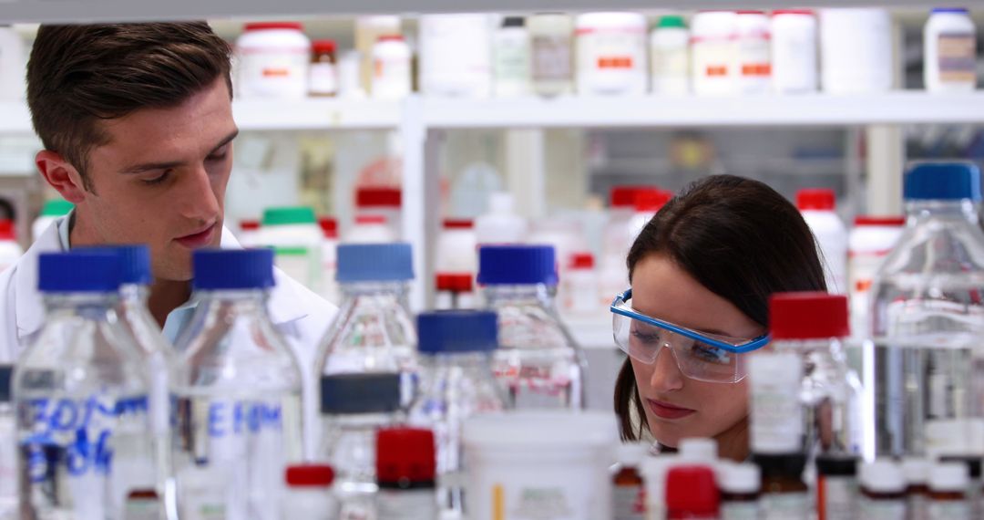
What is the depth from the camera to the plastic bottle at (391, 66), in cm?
388.3
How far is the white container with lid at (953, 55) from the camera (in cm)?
375.1
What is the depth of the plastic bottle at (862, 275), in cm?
378.7
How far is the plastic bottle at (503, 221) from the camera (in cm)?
398.7
